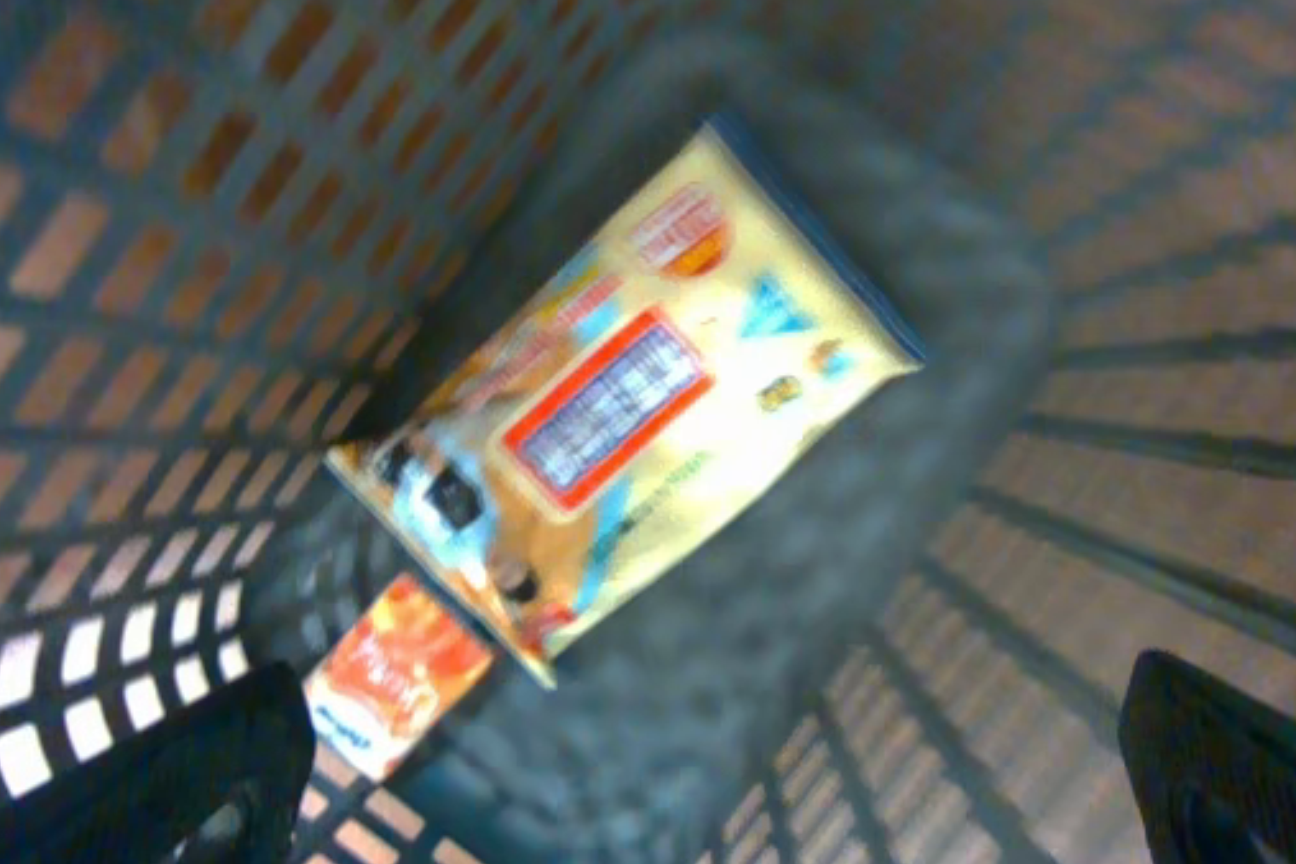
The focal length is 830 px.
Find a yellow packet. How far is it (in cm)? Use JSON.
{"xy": [706, 336], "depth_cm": 33.1}
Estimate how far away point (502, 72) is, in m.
0.291
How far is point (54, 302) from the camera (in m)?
0.196
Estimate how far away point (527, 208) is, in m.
0.358
